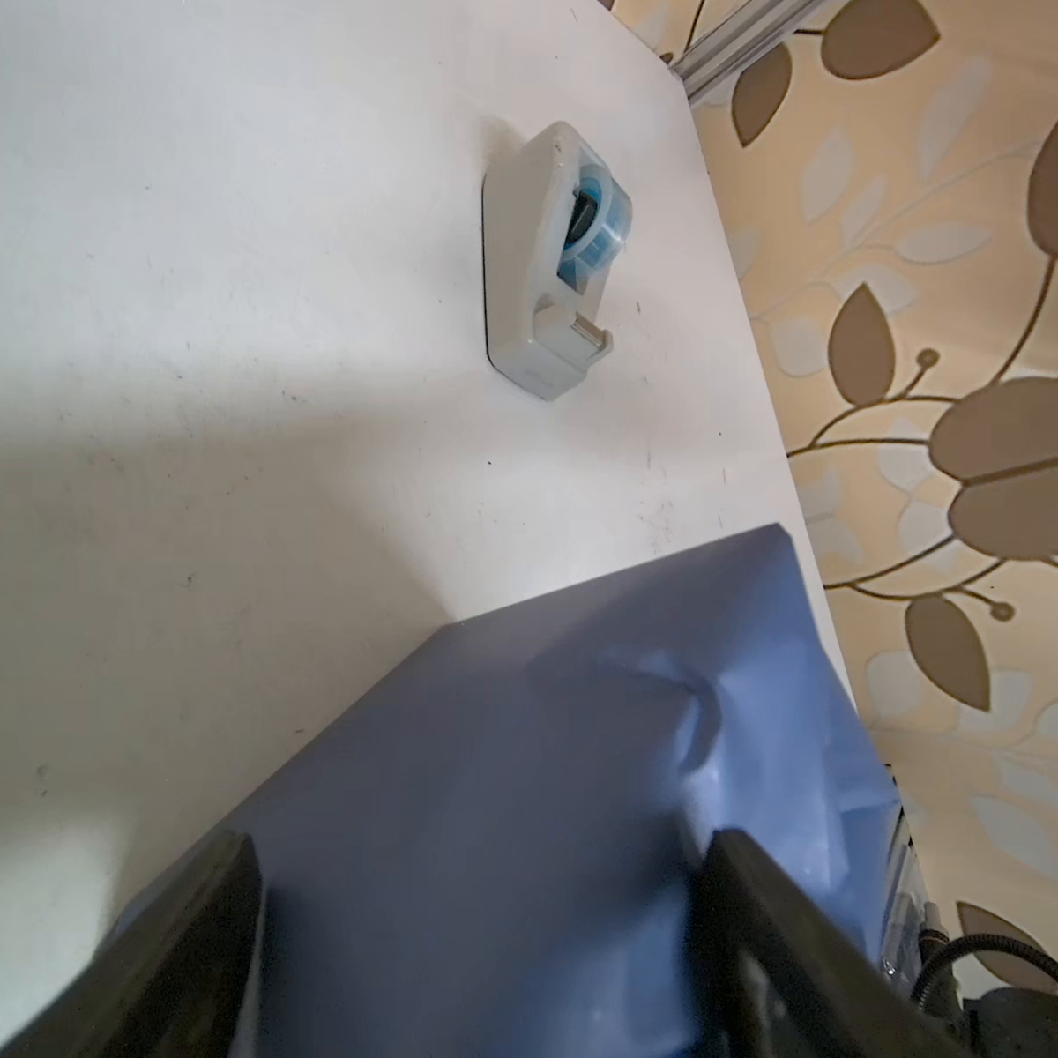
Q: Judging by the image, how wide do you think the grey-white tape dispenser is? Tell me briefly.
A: About 64 millimetres.
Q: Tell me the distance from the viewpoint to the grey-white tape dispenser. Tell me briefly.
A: It's about 279 millimetres away.
